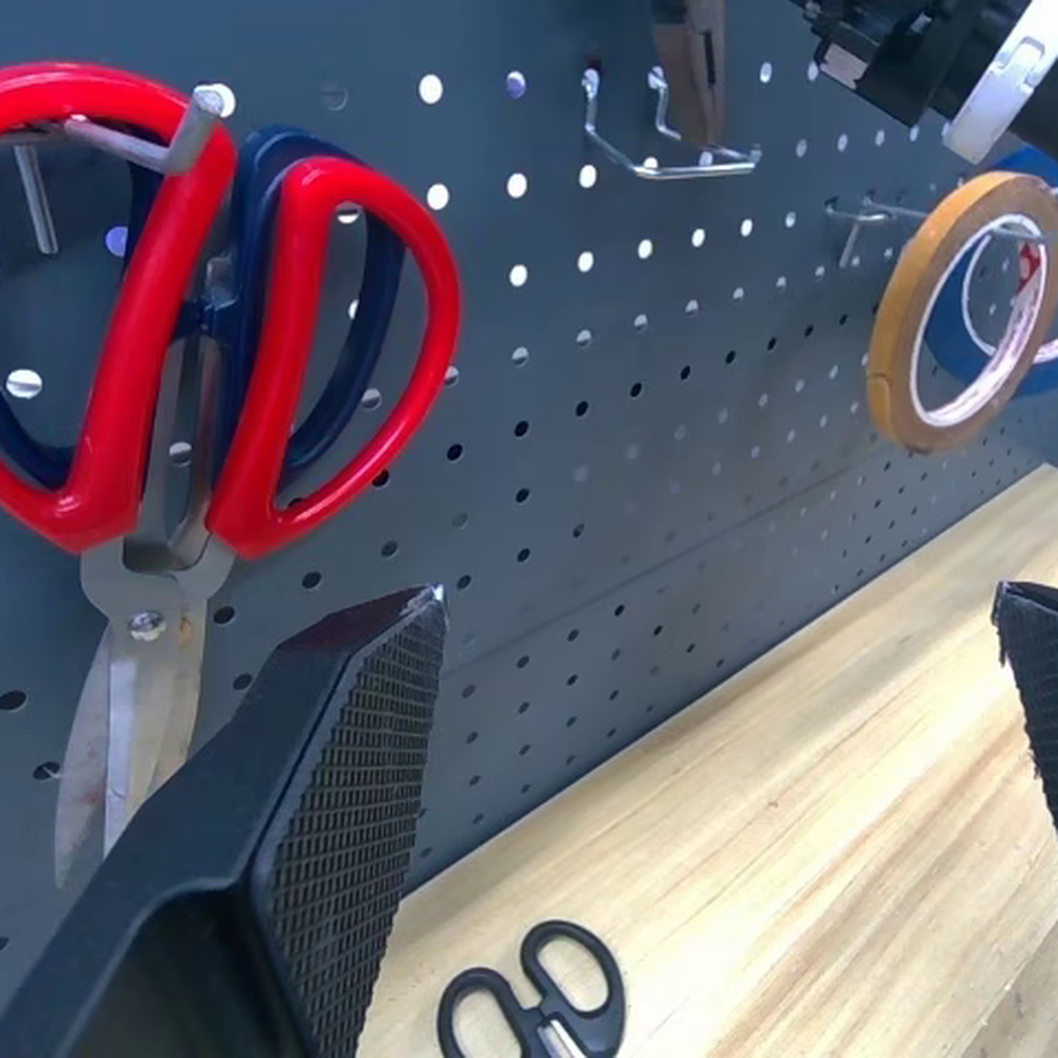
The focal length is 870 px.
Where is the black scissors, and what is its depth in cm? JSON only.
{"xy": [598, 1030], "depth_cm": 29.5}
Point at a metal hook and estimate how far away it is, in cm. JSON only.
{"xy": [613, 153], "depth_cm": 23.1}
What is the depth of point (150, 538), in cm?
17.0
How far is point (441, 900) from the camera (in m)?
0.336
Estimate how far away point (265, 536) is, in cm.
17.6
